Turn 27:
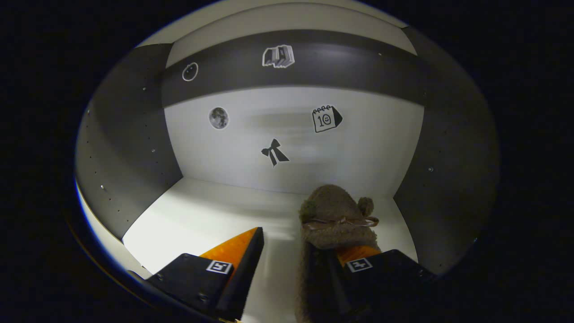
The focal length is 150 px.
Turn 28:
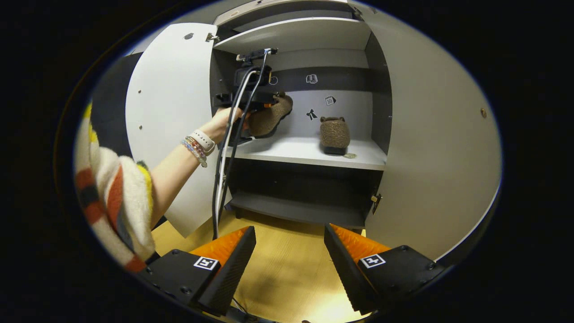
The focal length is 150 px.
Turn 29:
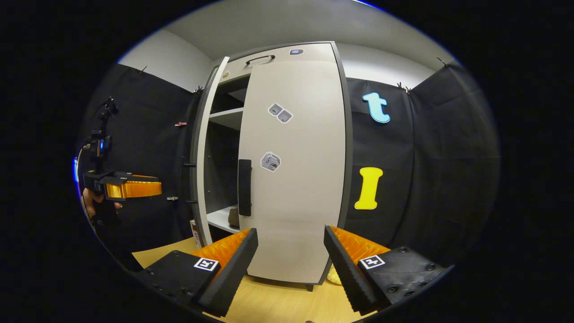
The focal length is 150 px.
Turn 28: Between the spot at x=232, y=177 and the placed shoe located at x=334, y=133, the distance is 38.1 cm.
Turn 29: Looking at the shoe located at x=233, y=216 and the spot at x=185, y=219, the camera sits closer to the shoe located at x=233, y=216.
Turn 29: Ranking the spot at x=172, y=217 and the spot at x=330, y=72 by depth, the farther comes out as the spot at x=172, y=217.
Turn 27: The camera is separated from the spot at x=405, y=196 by 18.5 cm.
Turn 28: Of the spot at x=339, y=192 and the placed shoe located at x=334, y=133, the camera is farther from the spot at x=339, y=192.
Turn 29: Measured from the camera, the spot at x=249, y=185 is 28.9 cm away.
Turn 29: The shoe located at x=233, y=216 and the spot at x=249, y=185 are 22.9 cm apart.
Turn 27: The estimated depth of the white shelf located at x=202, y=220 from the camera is 18.8 cm.
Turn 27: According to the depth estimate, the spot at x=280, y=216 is 20.9 cm from the camera.
